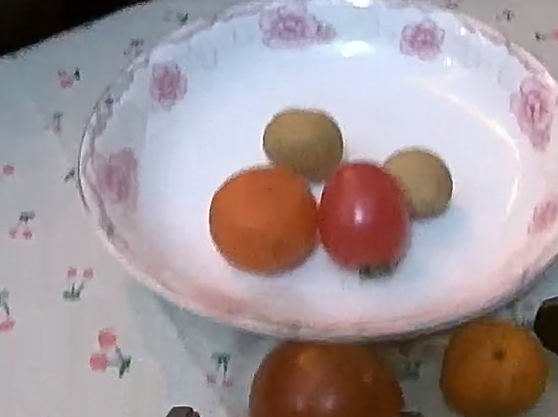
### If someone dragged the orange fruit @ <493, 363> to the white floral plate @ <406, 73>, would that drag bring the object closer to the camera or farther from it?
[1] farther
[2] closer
[1]

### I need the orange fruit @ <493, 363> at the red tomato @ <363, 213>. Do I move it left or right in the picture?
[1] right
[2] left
[2]

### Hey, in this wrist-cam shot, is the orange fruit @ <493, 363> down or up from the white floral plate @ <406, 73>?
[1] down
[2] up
[1]

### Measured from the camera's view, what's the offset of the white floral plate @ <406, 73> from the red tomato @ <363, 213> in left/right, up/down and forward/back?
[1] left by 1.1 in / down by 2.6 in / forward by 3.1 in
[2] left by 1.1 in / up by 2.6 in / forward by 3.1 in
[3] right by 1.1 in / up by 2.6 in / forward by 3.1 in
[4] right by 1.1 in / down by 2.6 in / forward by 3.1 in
[3]

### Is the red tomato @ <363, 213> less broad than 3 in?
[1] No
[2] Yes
[2]

